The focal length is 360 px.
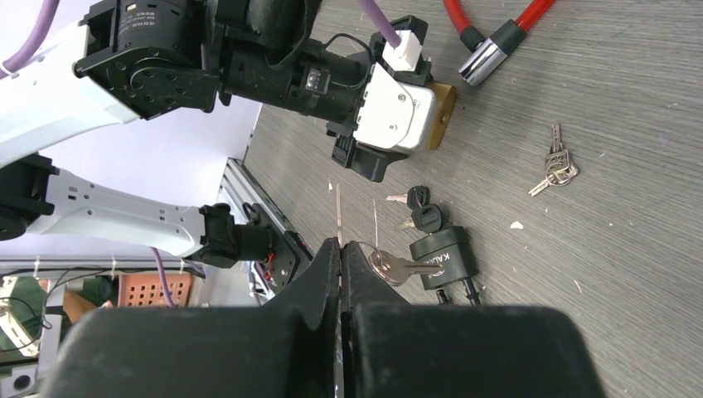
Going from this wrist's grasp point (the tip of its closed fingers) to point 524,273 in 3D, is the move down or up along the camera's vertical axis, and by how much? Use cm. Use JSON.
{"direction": "down", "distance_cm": 4.0}

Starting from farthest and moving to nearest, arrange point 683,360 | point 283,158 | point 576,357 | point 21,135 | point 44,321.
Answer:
point 44,321 > point 283,158 > point 21,135 > point 683,360 > point 576,357

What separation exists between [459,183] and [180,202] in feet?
2.311

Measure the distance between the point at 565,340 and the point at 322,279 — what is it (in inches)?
2.77

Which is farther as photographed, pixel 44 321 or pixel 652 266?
pixel 44 321

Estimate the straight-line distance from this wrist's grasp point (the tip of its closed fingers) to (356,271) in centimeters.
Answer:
4.7

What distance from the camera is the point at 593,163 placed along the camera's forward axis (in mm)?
265

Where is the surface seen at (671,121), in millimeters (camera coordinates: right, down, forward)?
(213, -54, 232)

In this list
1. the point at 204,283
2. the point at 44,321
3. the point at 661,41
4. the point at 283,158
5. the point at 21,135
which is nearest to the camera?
the point at 661,41

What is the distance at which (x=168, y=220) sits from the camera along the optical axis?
48.3cm

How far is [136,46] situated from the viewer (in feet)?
0.746

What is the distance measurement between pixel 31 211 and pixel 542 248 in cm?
47.4

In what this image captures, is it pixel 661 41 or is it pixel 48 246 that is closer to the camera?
pixel 661 41

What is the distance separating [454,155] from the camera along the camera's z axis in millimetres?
363

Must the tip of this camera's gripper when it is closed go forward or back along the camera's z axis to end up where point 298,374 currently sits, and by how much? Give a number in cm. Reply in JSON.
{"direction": "back", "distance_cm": 10.6}

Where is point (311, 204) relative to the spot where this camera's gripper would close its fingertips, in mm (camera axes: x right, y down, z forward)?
(-53, -17, 409)

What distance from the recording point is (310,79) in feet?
0.928

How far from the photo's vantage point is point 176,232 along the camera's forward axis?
491 mm

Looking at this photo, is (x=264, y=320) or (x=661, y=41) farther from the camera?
(x=661, y=41)

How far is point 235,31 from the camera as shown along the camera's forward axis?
0.241 m

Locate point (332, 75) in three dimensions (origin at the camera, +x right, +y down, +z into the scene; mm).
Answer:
(-12, -104, 290)

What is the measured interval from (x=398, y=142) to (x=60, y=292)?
33.43 inches

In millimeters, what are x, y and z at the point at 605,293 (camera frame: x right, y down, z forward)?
(183, 64, 251)

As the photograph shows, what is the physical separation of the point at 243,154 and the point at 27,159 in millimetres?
527

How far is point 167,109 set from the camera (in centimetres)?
26.9

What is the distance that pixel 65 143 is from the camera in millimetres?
672

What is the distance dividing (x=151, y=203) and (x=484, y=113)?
421mm
